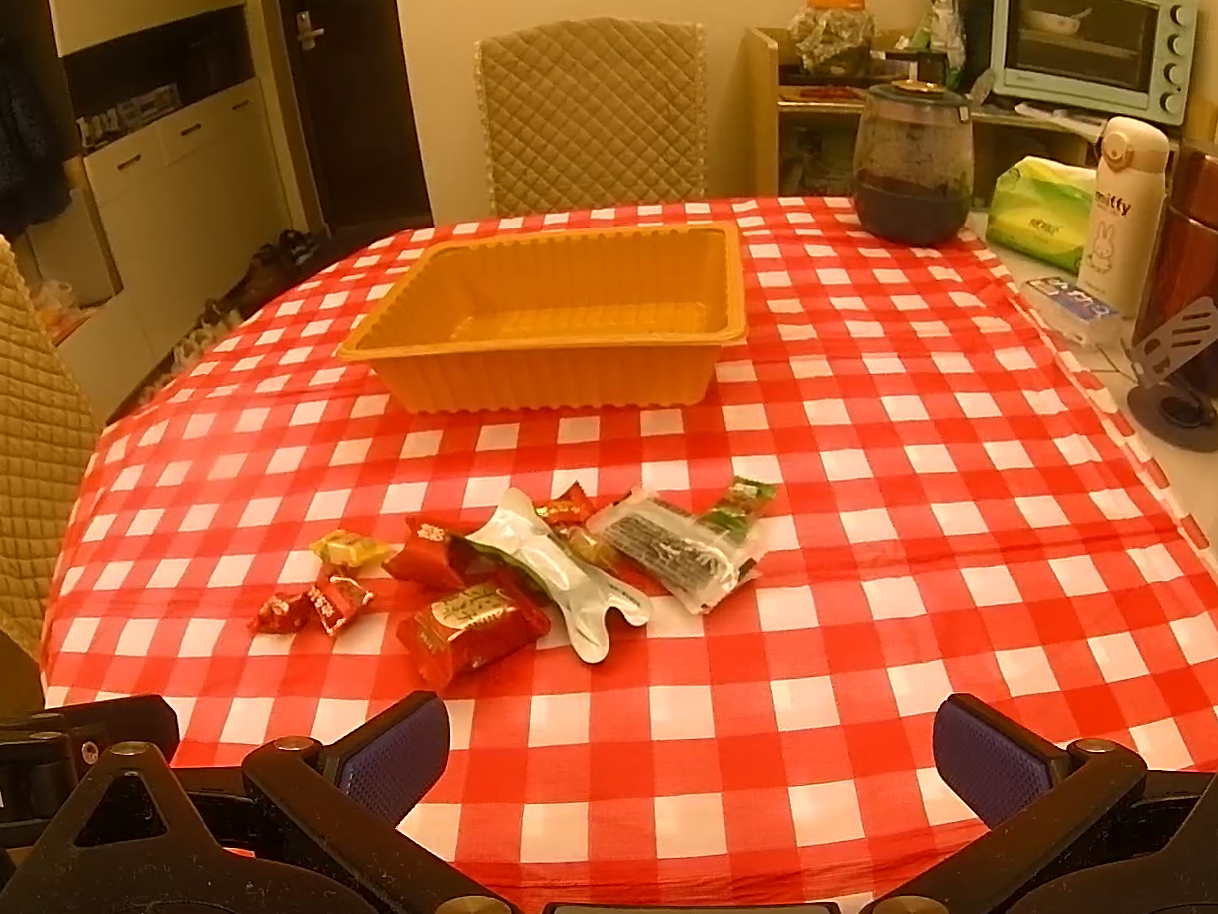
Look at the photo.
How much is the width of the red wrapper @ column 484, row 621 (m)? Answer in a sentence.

To fit around the red wrapper @ column 484, row 621, the fingers should spread 0.037 m.

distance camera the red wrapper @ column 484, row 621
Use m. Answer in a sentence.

The estimated depth of the red wrapper @ column 484, row 621 from the camera is 0.338 m.

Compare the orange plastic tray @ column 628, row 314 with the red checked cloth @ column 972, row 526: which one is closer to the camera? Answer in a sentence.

Checking the orange plastic tray @ column 628, row 314 against the red checked cloth @ column 972, row 526, the one with less depth is the red checked cloth.

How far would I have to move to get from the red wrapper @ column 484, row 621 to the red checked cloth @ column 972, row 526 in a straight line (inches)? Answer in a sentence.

From the red wrapper @ column 484, row 621 to the red checked cloth @ column 972, row 526 it is 10.7 in.

